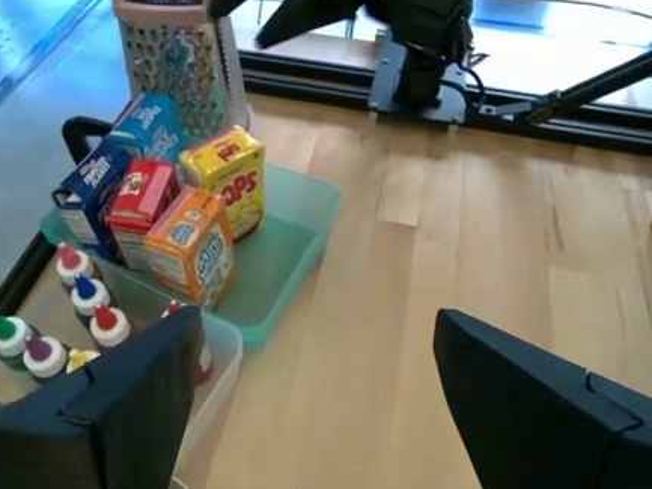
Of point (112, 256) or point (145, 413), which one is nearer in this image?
point (145, 413)

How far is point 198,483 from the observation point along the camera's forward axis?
387 mm

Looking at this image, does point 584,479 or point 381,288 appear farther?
point 381,288

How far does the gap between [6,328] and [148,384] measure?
13.70 inches

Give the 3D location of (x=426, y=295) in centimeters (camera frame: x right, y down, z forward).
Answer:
(10.2, 5.3, 51.8)

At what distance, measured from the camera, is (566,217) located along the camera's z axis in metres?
0.601

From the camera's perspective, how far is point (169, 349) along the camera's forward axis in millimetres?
81

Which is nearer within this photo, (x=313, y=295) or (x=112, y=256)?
(x=112, y=256)

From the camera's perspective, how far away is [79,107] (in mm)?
1970

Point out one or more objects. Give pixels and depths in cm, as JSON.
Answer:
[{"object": "metal grater", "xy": [173, 51], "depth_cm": 50.0}]

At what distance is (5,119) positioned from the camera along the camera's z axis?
1884mm

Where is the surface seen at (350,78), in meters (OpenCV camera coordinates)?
(0.033, -0.244, 0.724)

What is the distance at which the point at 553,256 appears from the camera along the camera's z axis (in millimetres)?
563

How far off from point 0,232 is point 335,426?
5.195 feet

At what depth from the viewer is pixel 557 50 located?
813mm

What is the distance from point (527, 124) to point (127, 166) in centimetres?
51.5

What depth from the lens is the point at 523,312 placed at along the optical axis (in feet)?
1.691

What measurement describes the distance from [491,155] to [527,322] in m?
0.244
